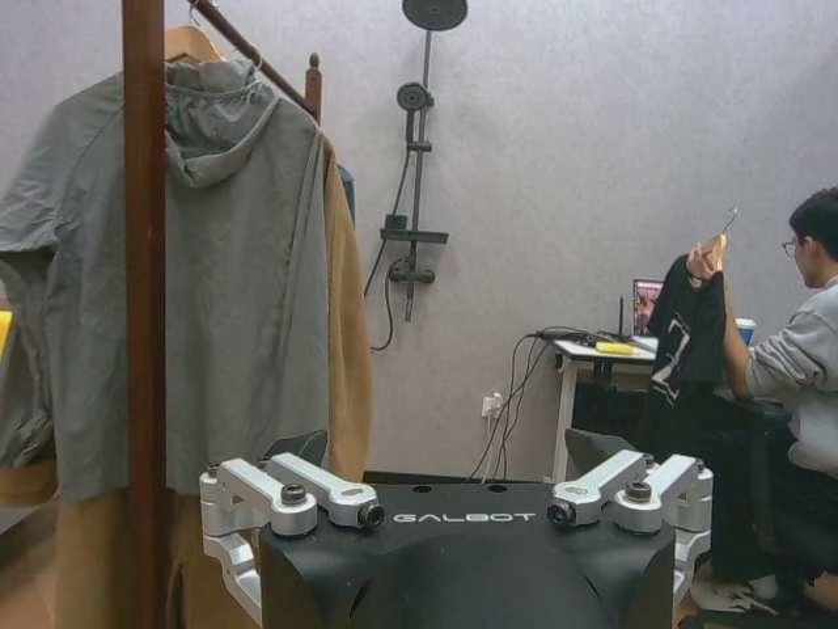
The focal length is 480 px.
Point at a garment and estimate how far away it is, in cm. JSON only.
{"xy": [688, 317], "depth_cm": 116.0}
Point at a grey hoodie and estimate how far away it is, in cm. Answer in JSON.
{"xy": [245, 241], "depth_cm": 71.7}
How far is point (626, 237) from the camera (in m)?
1.957
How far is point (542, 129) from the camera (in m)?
1.903
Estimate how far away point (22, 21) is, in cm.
186.8
